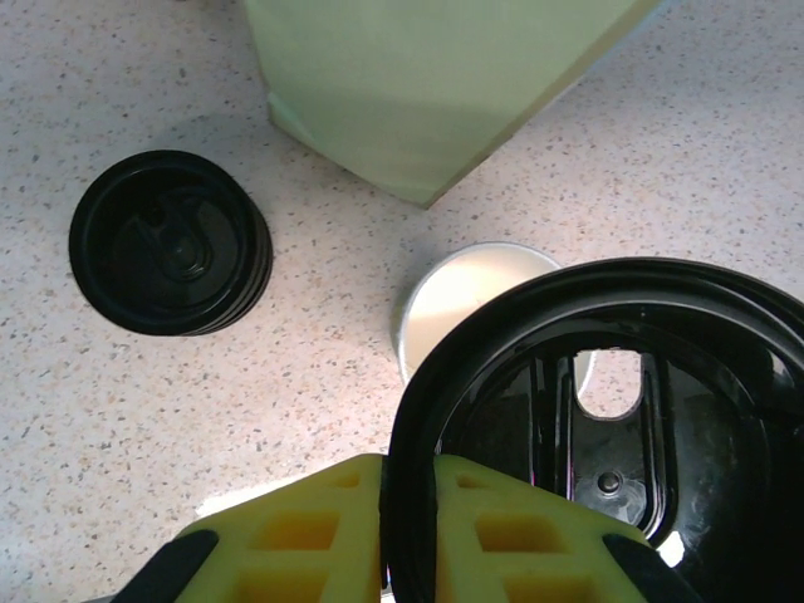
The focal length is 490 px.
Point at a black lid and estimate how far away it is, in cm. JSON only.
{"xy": [171, 256], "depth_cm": 24.7}
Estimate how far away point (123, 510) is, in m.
0.285
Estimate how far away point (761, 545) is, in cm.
9.6
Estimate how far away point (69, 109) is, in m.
0.276
